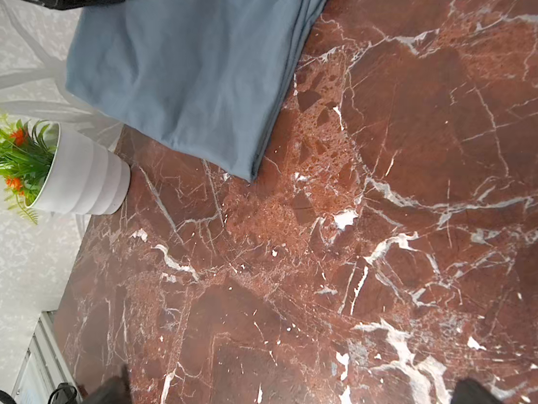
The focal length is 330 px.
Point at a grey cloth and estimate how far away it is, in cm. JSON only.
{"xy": [183, 60], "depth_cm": 36.6}
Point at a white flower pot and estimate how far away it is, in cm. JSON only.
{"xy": [86, 184], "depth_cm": 49.3}
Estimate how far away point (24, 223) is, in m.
0.625
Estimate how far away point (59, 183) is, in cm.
46.5
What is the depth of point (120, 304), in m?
0.472
